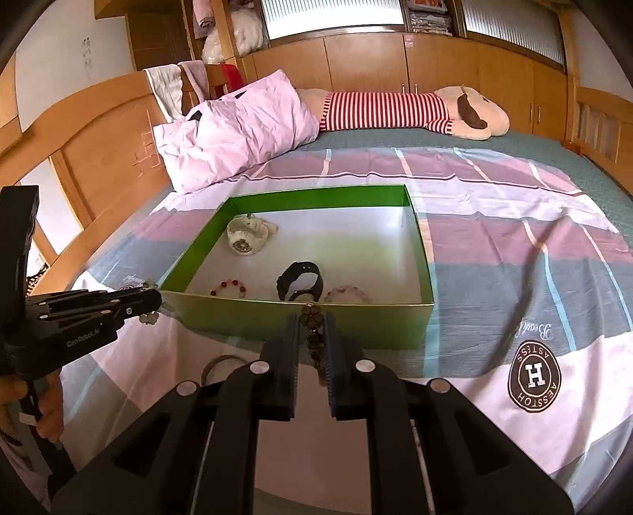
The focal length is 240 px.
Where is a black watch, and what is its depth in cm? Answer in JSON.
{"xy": [299, 279], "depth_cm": 31.4}
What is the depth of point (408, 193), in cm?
29.2
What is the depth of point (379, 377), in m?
0.072
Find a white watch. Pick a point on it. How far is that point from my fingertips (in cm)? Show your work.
Where the fingertips would meet: at (314, 325), depth: about 12.9 cm
White watch: at (247, 237), depth: about 34.5 cm
Forward = object depth - fingertip depth = 34.5 - 12.9 = 21.6 cm
Right of the fingertips: about -9.6 cm
Down from the fingertips: about -6.6 cm
Total distance = sqrt(forward^2 + right^2 + down^2) = sqrt(21.6^2 + (-9.6)^2 + (-6.6)^2) = 24.5 cm
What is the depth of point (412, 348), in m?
0.213
